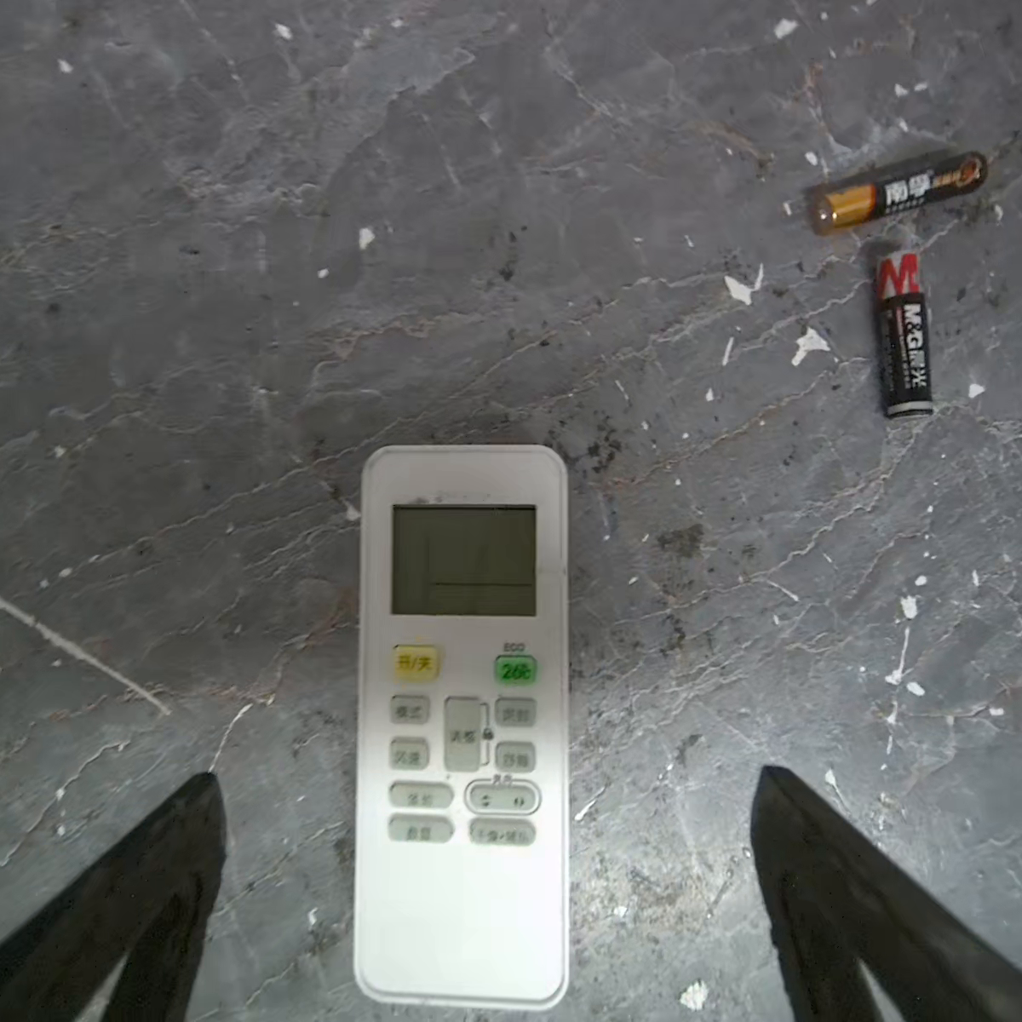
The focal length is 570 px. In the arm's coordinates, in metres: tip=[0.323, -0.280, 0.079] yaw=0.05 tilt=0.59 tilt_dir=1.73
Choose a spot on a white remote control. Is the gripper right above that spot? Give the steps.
White remote control: pixel (465, 541)
Spot straight below the gripper: (499, 724)
Offset right in the picture ≈ -0.009 m
Offset up in the picture ≈ 0.044 m
Picture right, in the arm's axes = (cos(yaw), sin(yaw)) = (cos(0.05), sin(0.05)) = (0.999, 0.050)
Picture up, in the arm's axes = (-sin(yaw), cos(yaw)) = (-0.050, 0.999)
Move = offset right × picture right + offset up × picture up = -0.009 × (0.999, 0.050) + 0.044 × (-0.050, 0.999) = (-0.011, 0.044) m
New position = tip + move = (0.323, -0.280) + (-0.011, 0.044) = (0.312, -0.236) m
Length of the move = √((-0.011)² + 0.044²) = 0.045 m
Lined up (within 0.02 m)? 0.045 ≥ 0.02, so no
